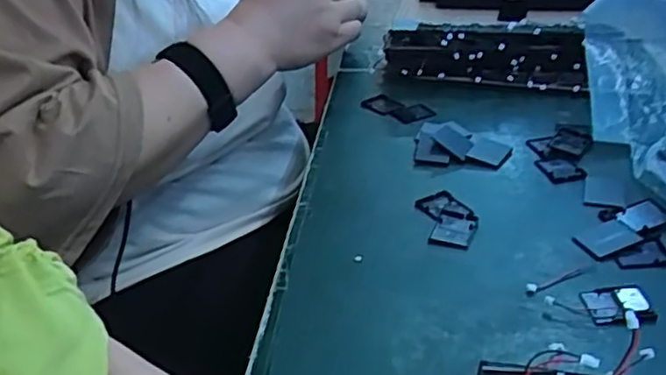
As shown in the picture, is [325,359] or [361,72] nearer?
[325,359]

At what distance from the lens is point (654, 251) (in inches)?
15.27

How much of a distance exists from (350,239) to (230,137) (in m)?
0.282

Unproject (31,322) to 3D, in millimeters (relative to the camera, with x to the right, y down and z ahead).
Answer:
(-98, 44, 224)

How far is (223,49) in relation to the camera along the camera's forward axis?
1.817 feet

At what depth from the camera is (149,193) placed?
626 millimetres

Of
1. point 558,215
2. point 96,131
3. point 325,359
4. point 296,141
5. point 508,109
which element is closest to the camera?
point 325,359

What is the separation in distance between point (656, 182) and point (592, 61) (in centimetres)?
12.8

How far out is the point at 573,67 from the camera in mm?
590

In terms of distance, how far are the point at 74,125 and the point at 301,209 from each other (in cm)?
16.5

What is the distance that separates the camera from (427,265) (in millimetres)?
396

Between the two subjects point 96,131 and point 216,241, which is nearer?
point 96,131

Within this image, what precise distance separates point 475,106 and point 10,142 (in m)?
0.352

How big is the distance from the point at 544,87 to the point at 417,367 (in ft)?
1.124

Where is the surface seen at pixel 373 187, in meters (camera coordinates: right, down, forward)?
(0.028, 0.000, 0.474)

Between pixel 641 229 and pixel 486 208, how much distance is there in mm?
91

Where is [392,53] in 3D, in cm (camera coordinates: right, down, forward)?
(5.3, -12.1, 62.1)

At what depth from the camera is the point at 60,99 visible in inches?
18.63

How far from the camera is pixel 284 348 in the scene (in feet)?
1.125

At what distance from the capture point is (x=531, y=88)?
1.924ft

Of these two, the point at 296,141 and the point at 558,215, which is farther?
the point at 296,141

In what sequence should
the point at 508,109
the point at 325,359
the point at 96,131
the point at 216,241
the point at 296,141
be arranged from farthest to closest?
the point at 296,141, the point at 216,241, the point at 508,109, the point at 96,131, the point at 325,359

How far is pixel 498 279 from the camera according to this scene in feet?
1.227
